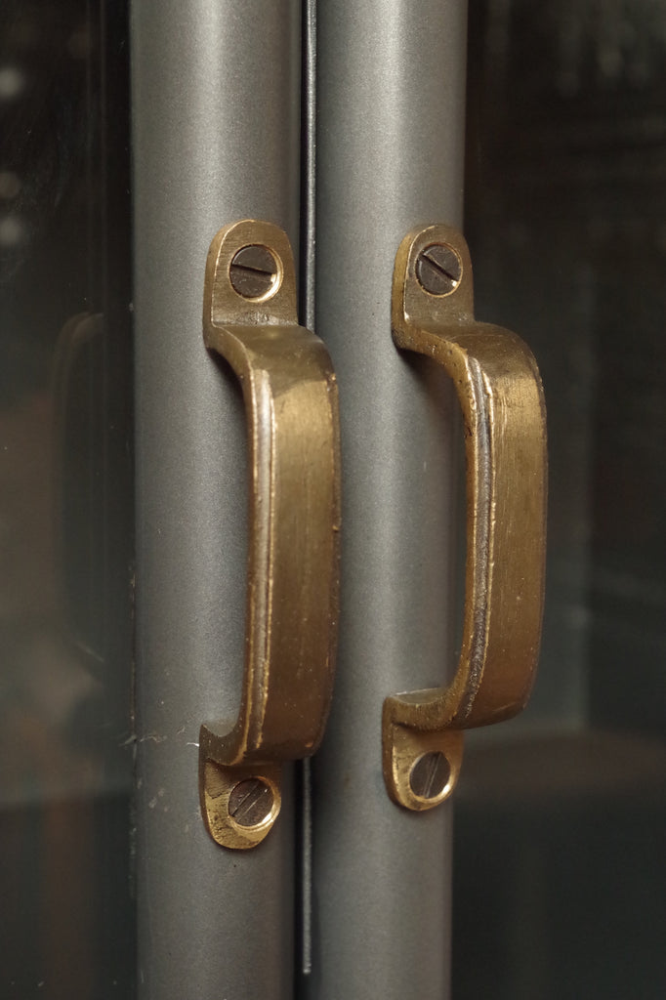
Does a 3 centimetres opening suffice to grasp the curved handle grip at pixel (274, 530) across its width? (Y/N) Y
